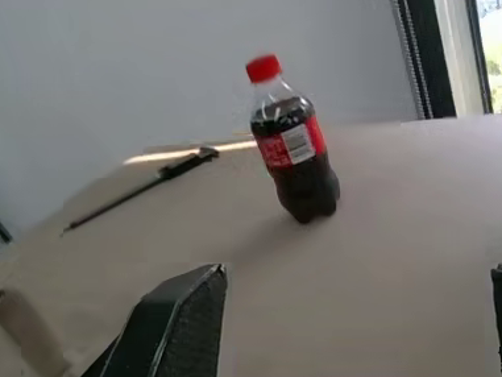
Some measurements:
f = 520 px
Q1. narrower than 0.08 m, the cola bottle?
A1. Yes

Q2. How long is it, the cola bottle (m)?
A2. I make the cola bottle about 0.146 m.

